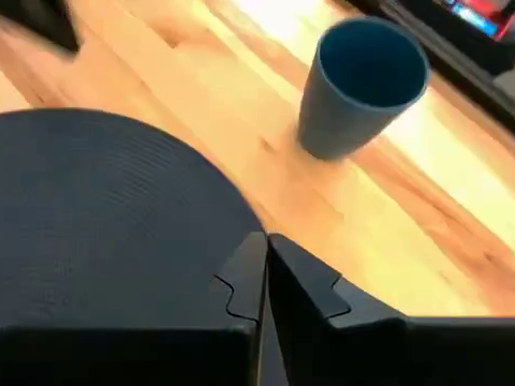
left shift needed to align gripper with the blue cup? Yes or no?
No

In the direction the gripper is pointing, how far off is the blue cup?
About 0.203 m, forward only.

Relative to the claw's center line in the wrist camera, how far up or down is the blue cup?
Move 0.045 m up.

